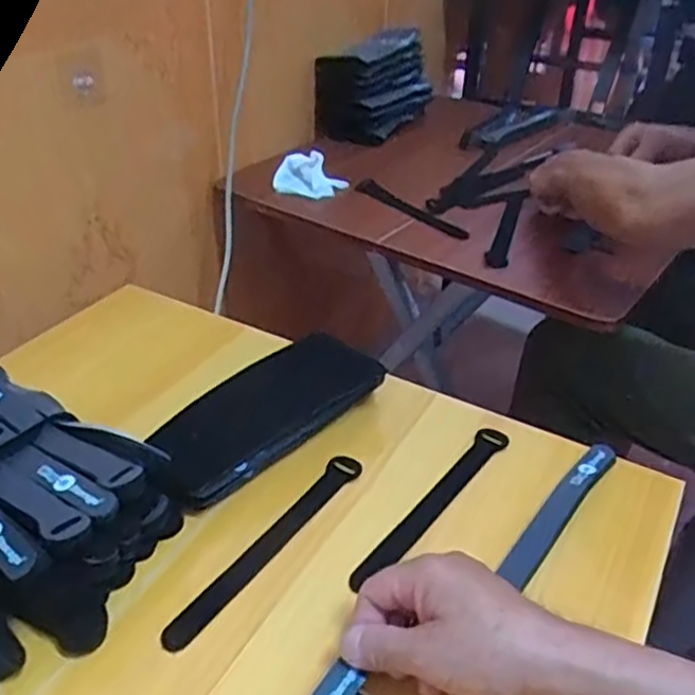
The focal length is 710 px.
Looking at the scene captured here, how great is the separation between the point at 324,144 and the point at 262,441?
2.377 ft

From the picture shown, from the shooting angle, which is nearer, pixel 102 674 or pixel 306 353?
pixel 102 674

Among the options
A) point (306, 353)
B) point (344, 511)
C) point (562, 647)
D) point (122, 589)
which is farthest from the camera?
point (306, 353)

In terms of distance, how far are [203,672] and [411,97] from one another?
972mm

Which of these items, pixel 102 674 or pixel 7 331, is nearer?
pixel 102 674

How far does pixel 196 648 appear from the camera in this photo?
43.7 centimetres

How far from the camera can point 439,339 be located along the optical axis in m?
1.30

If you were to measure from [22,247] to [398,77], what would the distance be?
71.7 cm

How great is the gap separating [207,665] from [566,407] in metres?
0.57

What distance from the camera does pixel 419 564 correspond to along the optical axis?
41.0 cm

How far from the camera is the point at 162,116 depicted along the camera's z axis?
0.87 m

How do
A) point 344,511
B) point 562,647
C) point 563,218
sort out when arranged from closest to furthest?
point 562,647
point 344,511
point 563,218

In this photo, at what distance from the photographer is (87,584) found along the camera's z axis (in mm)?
432

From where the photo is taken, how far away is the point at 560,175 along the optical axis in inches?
30.73

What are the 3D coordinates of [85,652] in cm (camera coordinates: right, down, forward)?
(-15.9, 18.4, 43.3)

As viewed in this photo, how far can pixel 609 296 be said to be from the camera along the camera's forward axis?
31.57 inches

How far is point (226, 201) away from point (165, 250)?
0.11 metres

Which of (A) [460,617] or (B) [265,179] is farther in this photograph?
(B) [265,179]

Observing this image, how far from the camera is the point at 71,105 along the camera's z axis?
739mm

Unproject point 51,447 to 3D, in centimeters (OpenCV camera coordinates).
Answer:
(-19.8, 6.7, 47.8)

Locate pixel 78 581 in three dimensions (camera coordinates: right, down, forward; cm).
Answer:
(-16.0, 13.9, 42.7)

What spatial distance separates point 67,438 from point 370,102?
2.453 feet

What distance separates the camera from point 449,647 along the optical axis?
369 mm
